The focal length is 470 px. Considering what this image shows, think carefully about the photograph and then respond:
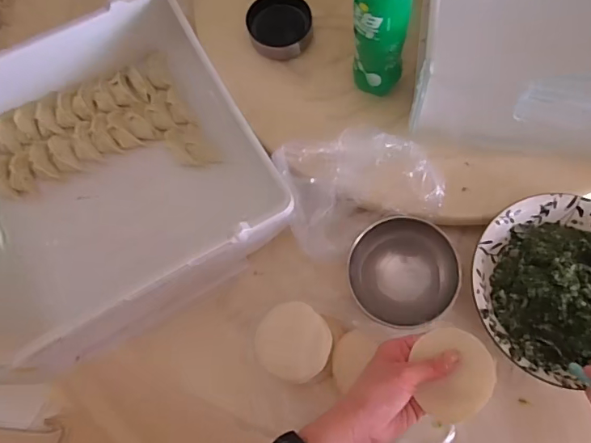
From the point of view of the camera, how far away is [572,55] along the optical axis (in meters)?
0.603

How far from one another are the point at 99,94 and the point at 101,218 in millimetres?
172

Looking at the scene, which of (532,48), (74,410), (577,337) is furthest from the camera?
(74,410)

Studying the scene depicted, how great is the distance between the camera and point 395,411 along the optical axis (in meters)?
0.392

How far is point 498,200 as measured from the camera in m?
0.598

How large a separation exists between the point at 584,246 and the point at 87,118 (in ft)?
2.124

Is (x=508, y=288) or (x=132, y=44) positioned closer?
(x=508, y=288)

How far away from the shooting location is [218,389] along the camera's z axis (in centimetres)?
55.4

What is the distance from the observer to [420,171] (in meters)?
0.521

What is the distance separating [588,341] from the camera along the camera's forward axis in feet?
1.545

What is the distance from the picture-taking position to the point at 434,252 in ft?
1.724

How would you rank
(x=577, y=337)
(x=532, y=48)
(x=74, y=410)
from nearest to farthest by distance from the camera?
(x=577, y=337)
(x=532, y=48)
(x=74, y=410)

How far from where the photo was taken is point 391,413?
1.284 ft

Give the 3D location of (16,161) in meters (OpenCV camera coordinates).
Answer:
(-0.345, -0.076, 0.636)

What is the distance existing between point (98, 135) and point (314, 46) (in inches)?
12.09

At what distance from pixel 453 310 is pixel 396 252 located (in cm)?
9.0

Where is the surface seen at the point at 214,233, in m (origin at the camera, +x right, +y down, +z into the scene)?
(-0.105, 0.015, 0.646)

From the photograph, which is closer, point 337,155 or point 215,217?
point 337,155

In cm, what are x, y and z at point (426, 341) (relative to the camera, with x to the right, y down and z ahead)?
(12.2, 11.1, 42.5)

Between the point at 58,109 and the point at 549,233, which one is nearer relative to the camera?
the point at 549,233

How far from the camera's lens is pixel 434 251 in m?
0.526

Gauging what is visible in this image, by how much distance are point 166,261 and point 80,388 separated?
1.080 ft

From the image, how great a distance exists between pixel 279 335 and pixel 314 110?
0.297 m
